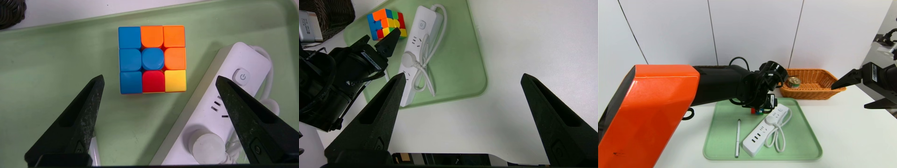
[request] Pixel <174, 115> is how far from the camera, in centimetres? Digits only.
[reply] 18.5
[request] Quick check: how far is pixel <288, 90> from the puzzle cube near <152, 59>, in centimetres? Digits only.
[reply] 19.7
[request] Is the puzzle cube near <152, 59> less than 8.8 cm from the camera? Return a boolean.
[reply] False
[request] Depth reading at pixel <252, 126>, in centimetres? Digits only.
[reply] 7.9
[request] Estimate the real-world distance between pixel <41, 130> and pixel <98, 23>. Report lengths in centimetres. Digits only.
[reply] 14.2
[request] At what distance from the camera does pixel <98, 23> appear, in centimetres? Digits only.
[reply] 17.9
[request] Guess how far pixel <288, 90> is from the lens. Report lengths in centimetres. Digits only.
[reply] 19.6
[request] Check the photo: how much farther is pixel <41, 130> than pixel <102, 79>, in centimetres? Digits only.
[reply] 5.0
